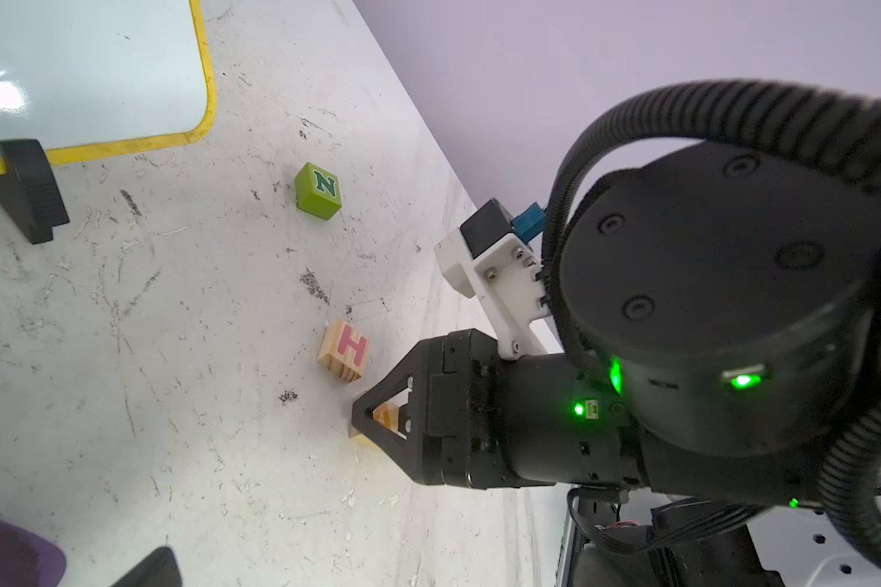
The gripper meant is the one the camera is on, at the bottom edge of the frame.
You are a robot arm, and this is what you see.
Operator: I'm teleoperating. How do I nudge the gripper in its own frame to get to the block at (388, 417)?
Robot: Right 0.3 cm, down 6.3 cm and forward 14.3 cm
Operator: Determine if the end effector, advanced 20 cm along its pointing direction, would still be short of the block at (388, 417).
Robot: No
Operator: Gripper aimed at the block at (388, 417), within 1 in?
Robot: No
